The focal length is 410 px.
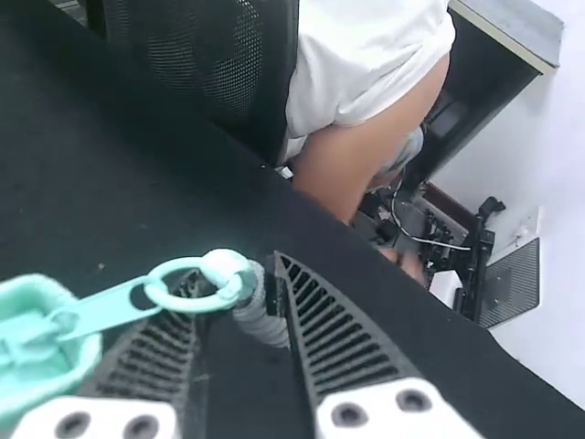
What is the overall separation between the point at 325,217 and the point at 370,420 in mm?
304

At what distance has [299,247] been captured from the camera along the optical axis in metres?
0.345

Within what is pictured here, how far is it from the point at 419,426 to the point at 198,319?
5.6 cm

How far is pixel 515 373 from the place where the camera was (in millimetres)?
358

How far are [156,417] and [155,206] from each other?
264 mm

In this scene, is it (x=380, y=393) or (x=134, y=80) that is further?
(x=134, y=80)

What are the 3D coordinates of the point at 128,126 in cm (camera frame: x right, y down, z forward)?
(-14.3, -7.8, 34.5)

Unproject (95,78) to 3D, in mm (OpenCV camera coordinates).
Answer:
(-178, -123, 360)

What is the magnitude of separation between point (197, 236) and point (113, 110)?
0.443ft

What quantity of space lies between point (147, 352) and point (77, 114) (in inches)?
11.94

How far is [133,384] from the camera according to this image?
3.25 inches

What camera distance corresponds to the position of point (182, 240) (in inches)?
12.17

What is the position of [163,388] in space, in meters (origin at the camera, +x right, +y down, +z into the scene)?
(-0.027, 0.033, 0.082)

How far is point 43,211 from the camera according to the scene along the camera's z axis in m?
0.280

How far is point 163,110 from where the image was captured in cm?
37.0

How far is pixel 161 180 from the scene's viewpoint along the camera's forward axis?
1.083 feet

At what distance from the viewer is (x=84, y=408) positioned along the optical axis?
73mm

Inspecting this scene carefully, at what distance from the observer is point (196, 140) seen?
366 millimetres

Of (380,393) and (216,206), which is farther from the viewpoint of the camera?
(216,206)

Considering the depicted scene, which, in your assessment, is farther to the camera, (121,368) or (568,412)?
(568,412)

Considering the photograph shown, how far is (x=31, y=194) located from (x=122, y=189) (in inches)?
2.29
